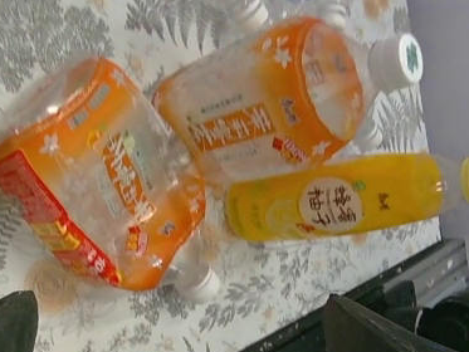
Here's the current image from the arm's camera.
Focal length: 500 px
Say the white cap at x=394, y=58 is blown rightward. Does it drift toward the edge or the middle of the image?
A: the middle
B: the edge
B
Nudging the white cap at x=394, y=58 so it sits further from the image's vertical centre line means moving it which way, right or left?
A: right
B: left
A
